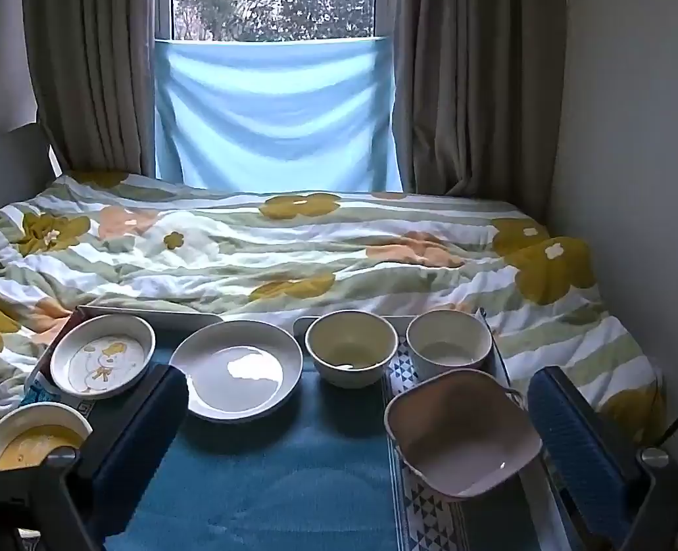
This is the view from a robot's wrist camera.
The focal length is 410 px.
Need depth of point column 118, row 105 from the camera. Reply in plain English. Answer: 4.4 ft.
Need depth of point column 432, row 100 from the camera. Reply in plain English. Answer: 4.5 ft.
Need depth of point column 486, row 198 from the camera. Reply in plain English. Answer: 5.0 ft.
